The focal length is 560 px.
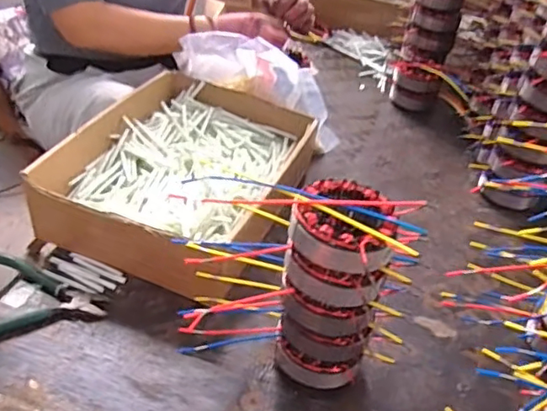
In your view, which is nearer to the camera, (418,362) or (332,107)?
(418,362)

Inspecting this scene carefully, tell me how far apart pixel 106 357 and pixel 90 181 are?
0.762 feet

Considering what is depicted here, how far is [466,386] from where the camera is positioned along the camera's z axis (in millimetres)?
550

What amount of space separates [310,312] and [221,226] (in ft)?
0.574

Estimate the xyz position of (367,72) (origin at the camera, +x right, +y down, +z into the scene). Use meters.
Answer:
(0.185, -0.262, 1.099)

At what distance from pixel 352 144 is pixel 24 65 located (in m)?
0.654

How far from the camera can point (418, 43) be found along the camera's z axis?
102.1 cm

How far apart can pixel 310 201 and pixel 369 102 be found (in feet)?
2.046

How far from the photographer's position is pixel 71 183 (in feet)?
2.139

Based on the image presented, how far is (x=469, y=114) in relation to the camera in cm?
93.2

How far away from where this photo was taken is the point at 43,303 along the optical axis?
1.853ft

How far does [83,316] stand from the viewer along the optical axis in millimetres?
554

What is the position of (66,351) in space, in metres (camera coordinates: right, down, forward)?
(-0.196, 0.138, 0.525)

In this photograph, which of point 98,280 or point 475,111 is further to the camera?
point 475,111

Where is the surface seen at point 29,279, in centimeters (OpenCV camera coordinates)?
(-25.3, 7.6, 57.7)

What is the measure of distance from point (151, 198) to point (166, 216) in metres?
0.047

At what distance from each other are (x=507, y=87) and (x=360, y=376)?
0.508 meters

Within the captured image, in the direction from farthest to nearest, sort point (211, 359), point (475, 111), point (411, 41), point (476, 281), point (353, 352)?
point (411, 41), point (475, 111), point (476, 281), point (211, 359), point (353, 352)

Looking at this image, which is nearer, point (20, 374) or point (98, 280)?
point (20, 374)

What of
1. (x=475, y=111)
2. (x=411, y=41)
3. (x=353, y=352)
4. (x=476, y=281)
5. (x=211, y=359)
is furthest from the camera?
(x=411, y=41)

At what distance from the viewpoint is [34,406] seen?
0.480m

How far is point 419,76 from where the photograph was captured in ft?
3.182

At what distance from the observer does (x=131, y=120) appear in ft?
2.418
